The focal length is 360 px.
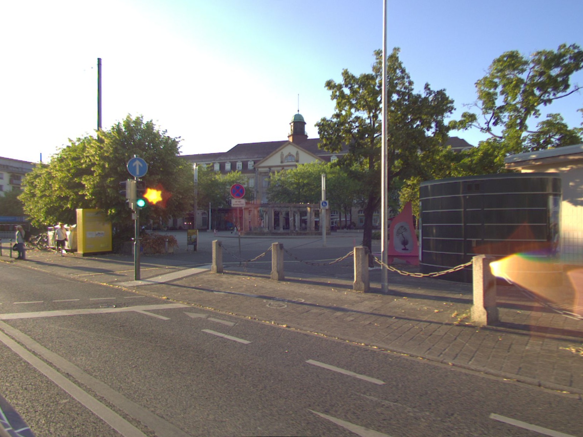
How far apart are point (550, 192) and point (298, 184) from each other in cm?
5533

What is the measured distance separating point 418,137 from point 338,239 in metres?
26.3

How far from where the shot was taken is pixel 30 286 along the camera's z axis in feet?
33.8

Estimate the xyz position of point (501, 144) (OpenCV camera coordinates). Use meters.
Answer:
(10.89, -3.78, 19.25)

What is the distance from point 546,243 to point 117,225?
18.5m

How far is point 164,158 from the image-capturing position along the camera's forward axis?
1903cm

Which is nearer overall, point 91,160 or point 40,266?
point 40,266

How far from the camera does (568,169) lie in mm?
12506

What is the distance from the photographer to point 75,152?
822 inches

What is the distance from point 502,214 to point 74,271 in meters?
14.9

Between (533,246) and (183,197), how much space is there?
53.3ft

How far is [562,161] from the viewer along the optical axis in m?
12.7

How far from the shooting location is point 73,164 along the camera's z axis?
70.9ft

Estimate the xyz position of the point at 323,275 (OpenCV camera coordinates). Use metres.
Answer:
(0.99, 1.75, 11.59)

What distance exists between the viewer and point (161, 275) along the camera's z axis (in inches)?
480

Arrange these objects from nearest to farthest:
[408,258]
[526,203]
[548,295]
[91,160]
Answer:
[548,295] < [526,203] < [408,258] < [91,160]

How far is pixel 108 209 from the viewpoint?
19179mm

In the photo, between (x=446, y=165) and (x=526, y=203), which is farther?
(x=446, y=165)

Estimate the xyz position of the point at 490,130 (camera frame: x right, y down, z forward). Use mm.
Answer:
(11123, -4773, 20726)

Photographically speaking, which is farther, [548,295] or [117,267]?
[117,267]

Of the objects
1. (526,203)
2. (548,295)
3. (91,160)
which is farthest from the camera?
(91,160)

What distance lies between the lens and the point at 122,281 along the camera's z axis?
37.0 ft

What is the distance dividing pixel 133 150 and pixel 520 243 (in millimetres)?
19360
